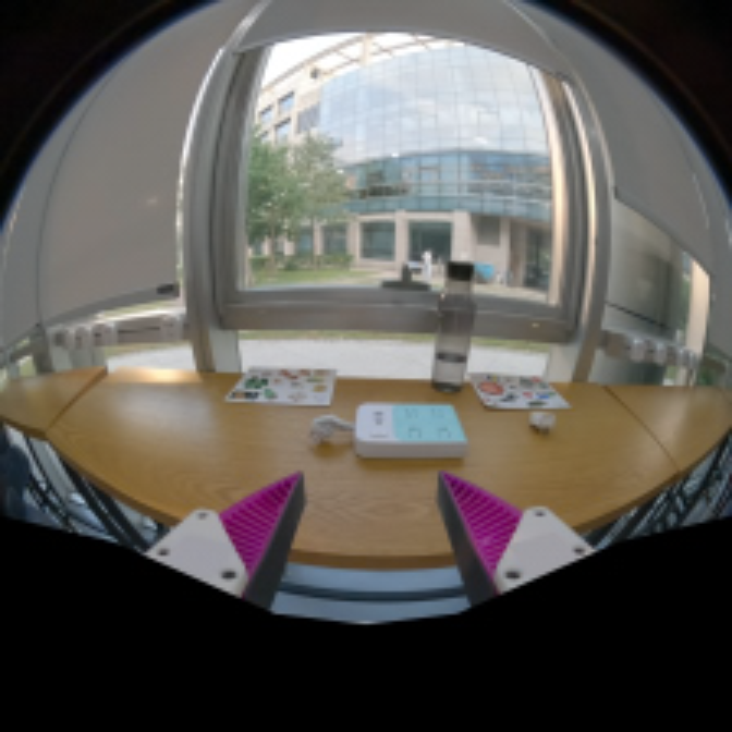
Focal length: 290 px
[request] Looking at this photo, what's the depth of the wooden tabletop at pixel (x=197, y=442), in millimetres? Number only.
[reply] 379
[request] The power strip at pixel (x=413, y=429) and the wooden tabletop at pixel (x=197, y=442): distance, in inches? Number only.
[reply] 13.0
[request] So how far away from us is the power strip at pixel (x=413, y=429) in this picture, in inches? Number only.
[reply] 15.3
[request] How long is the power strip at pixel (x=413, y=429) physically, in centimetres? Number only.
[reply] 15.3
